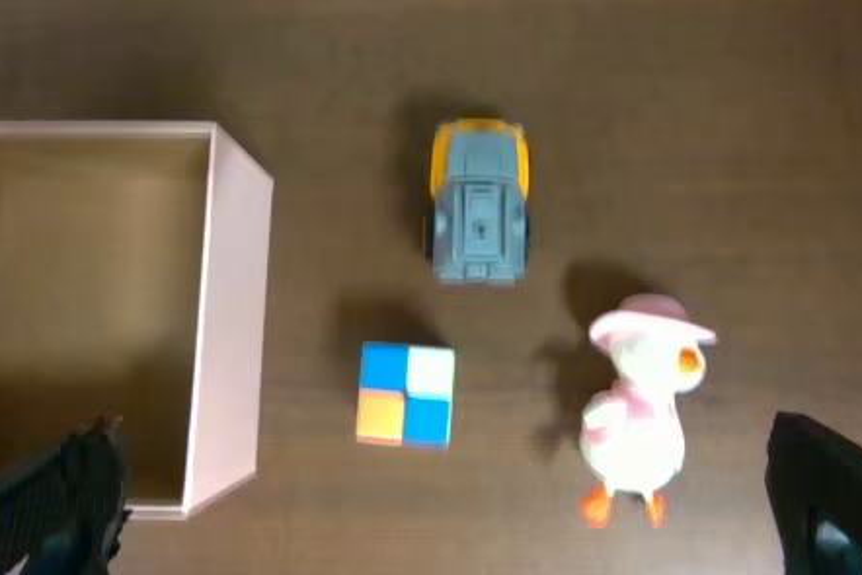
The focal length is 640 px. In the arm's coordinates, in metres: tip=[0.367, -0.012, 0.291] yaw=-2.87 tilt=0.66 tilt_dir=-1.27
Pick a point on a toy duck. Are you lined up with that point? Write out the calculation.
Toy duck: pixel (632, 441)
Where the gripper would land, going straight down: (438, 392)
Error right in the image ~ 0.103 m
Error up in the image ~ -0.024 m
Image right, in the arm's axes = (cos(yaw), sin(yaw)) = (cos(-2.87), sin(-2.87)) = (-0.963, -0.268)
Image up, in the arm's axes = (-sin(yaw), cos(yaw)) = (0.268, -0.963)
Move = error right * image right + error up * image up = 0.103 * (-0.963, -0.268) + (-0.024) * (0.268, -0.963) = (-0.106, -0.004) m
Target = tip + move = (0.367, -0.012) + (-0.106, -0.004) = (0.261, -0.016) m
Distance to move = sqrt((-0.106)**2 + (-0.004)**2) = 0.106 m
Lined up (within 0.02 m)? 0.106 >= 0.02, so no
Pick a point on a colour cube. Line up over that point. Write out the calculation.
Colour cube: pixel (406, 371)
Where the gripper would land, going straight down: (438, 392)
Error right in the image ~ -0.018 m
Error up in the image ~ 0.011 m
Image right, in the arm's axes = (cos(yaw), sin(yaw)) = (cos(-2.87), sin(-2.87)) = (-0.963, -0.268)
Image up, in the arm's axes = (-sin(yaw), cos(yaw)) = (0.268, -0.963)
Move = error right * image right + error up * image up = -0.018 * (-0.963, -0.268) + 0.011 * (0.268, -0.963) = (0.020, -0.006) m
Target = tip + move = (0.367, -0.012) + (0.020, -0.006) = (0.387, -0.018) m
Distance to move = sqrt(0.020**2 + (-0.006)**2) = 0.021 m
Lined up before the move (within 0.02 m)? 0.021 >= 0.02, so no
